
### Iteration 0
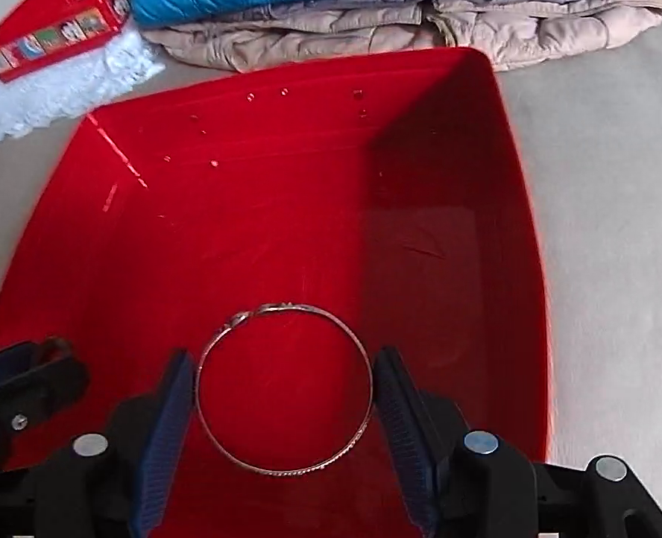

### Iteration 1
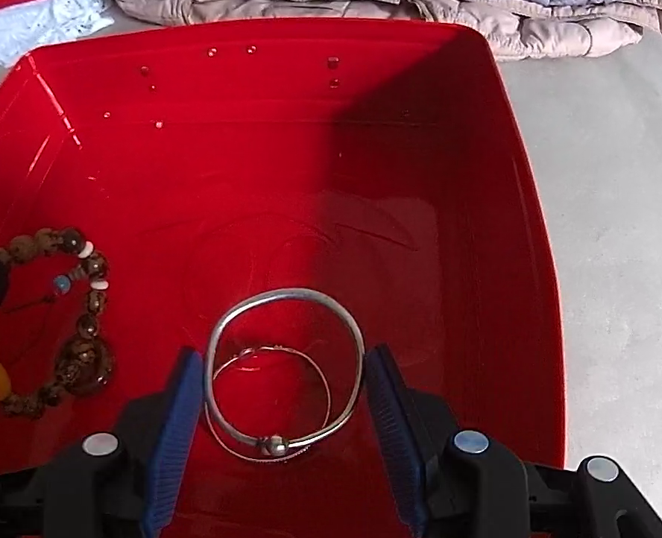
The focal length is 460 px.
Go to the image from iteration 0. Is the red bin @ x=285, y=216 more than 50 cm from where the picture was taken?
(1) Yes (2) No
(2)

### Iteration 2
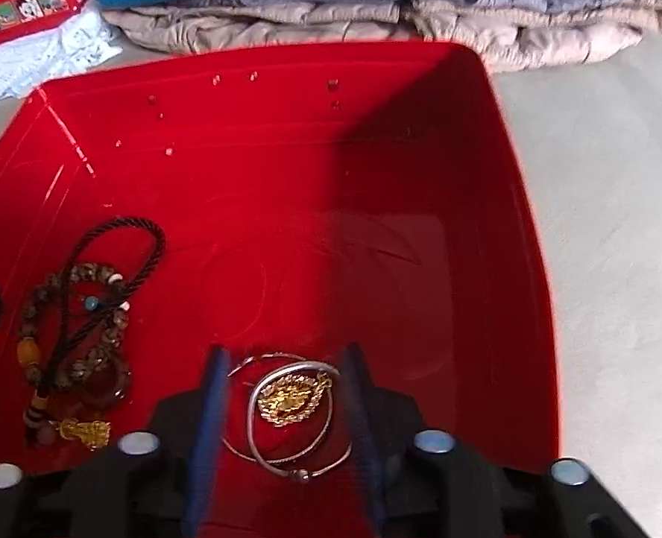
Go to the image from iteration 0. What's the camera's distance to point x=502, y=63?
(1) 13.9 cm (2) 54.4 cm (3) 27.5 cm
(3)
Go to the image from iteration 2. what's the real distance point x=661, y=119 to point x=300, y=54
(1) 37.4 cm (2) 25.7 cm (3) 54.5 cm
(2)

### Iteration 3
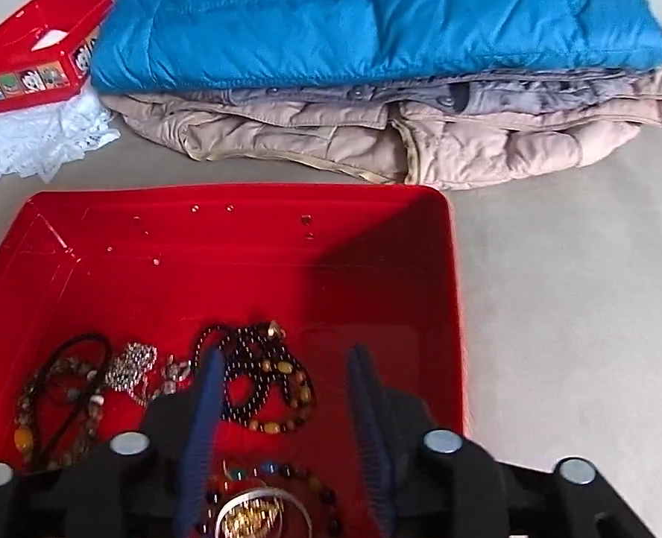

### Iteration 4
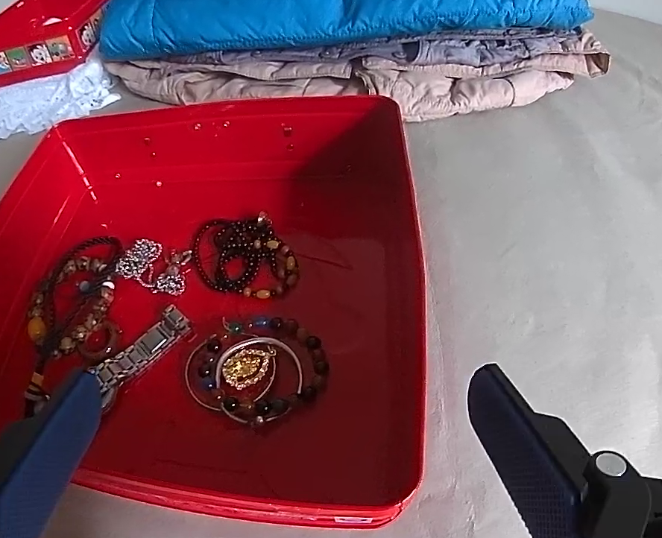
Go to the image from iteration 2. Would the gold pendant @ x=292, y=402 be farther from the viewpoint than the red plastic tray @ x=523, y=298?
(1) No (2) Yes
(2)
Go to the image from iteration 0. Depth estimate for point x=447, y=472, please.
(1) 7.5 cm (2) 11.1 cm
(1)
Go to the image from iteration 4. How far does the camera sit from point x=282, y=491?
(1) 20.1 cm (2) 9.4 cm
(1)
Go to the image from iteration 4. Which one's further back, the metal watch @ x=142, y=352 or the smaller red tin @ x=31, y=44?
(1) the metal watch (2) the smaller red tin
(2)
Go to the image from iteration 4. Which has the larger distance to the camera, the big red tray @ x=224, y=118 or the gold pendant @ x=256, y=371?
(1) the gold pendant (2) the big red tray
(2)
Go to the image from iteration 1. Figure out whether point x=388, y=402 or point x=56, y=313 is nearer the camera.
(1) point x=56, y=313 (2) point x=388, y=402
(2)
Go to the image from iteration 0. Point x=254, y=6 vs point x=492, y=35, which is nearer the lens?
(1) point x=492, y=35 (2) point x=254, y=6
(1)
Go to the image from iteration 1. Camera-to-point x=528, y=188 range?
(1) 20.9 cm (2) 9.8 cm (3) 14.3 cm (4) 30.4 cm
(3)
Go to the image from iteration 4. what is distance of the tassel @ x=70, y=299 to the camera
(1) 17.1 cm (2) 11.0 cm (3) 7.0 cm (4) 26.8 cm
(4)
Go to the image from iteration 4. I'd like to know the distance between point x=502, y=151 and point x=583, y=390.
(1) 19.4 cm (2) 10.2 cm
(1)
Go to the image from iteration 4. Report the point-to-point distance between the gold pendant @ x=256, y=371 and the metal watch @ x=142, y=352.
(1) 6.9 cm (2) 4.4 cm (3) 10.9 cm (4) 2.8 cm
(1)
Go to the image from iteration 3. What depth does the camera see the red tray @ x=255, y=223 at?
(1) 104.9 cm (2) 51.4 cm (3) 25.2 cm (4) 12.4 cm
(3)
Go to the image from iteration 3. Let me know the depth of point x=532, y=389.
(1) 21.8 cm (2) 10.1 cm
(1)
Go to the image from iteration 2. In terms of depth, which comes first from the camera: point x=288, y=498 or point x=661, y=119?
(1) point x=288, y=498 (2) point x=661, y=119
(1)
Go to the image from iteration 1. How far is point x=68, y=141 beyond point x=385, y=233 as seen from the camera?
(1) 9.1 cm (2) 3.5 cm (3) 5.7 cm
(2)
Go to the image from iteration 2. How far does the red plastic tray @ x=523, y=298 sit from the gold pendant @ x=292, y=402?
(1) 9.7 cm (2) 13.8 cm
(1)
